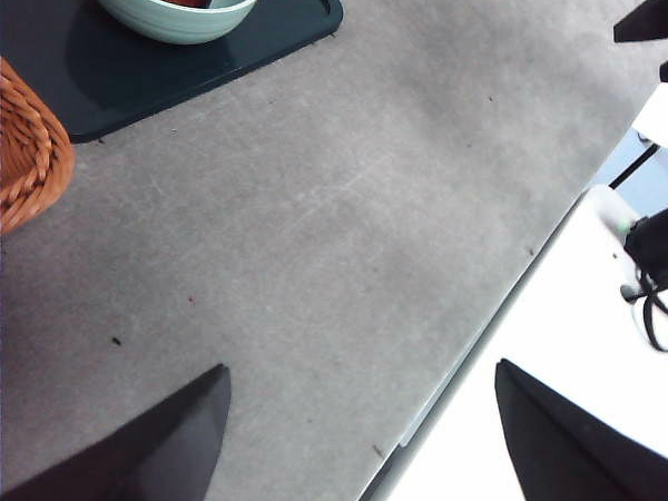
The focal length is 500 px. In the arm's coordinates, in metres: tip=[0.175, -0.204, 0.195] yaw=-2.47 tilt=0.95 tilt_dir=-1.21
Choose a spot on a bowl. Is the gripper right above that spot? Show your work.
Bowl: pixel (179, 19)
Spot straight below the gripper: (234, 469)
Offset right in the picture ≈ -0.075 m
Offset up in the picture ≈ 0.237 m
Picture right, in the arm's axes = (cos(yaw), sin(yaw)) = (cos(-2.47), sin(-2.47)) = (-0.783, -0.622)
Picture up, in the arm's axes = (-sin(yaw), cos(yaw)) = (0.622, -0.783)
Move = offset right × picture right + offset up × picture up = -0.075 × (-0.783, -0.622) + 0.237 × (0.622, -0.783) = (0.206, -0.139) m
New position = tip + move = (0.175, -0.204) + (0.206, -0.139) = (0.381, -0.343) m
Distance to move = √(0.206² + (-0.139)²) = 0.249 m
Lined up (within 0.02 m)? 0.249 ≥ 0.02, so no
